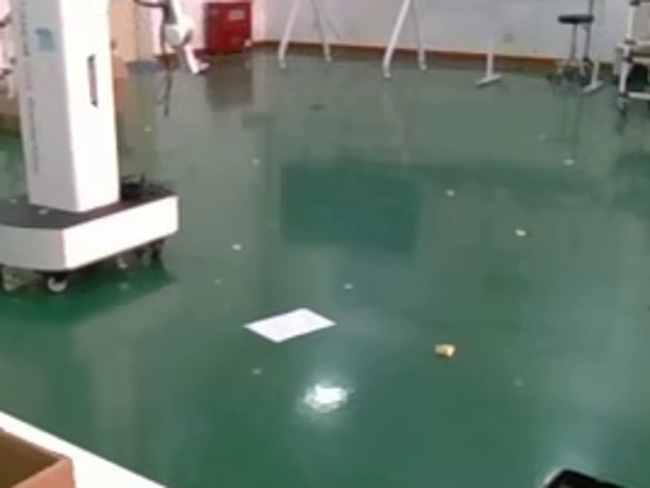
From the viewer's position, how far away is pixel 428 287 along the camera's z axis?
344.6 cm

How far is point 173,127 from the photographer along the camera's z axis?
5894mm

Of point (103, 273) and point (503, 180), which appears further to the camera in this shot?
point (503, 180)

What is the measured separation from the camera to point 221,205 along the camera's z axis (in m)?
4.469

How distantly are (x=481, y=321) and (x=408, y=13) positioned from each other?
4.629 m

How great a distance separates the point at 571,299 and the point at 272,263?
111.9 centimetres

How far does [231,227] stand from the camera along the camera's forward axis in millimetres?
4141

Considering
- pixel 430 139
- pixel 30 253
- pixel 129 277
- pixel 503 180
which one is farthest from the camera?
pixel 430 139

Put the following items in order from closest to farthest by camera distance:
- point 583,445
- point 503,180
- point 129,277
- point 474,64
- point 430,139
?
point 583,445
point 129,277
point 503,180
point 430,139
point 474,64

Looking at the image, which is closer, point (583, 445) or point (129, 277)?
point (583, 445)

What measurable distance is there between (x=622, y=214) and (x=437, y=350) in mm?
1761

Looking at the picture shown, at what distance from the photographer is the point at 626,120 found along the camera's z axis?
5.979 metres

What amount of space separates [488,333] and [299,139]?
2.718 metres

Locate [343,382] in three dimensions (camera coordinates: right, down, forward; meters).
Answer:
(0.051, 0.400, 2.723)

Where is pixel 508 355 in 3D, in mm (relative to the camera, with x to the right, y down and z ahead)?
(558, 344, 2912)

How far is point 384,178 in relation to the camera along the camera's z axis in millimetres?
4829

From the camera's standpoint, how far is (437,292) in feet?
11.134

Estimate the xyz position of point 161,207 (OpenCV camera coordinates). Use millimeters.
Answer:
(-614, -132, 3581)

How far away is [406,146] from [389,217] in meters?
1.209

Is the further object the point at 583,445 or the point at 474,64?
the point at 474,64

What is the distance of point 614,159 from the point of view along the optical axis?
17.021 feet

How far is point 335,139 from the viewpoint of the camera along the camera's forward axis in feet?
18.189

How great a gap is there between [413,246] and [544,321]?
0.838 metres
